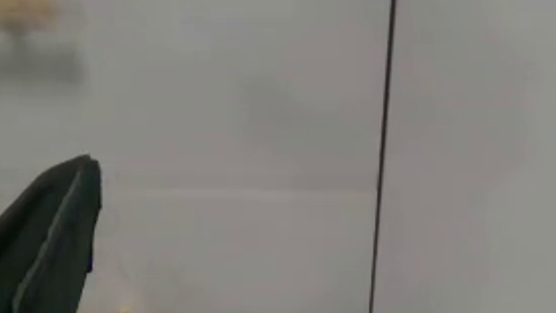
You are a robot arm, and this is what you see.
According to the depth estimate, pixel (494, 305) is 0.378 metres from the camera.
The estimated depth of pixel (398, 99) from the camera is 0.277 metres.
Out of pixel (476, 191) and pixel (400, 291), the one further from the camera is pixel (400, 291).
